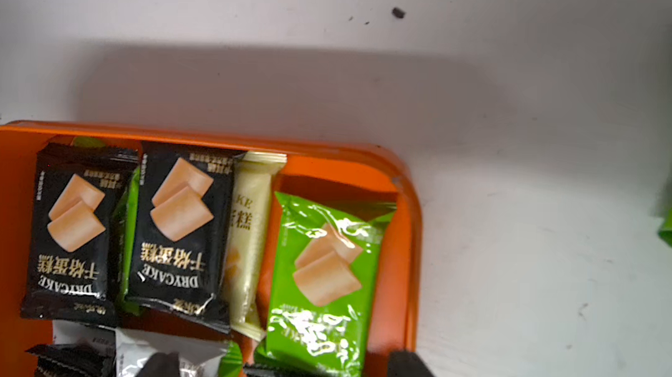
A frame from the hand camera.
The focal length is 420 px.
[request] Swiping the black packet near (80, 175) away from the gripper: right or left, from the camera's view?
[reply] left
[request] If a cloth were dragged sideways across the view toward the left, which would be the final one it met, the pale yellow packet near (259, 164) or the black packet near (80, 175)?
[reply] the black packet
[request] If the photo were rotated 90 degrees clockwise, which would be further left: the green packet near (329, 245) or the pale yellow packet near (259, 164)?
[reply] the green packet
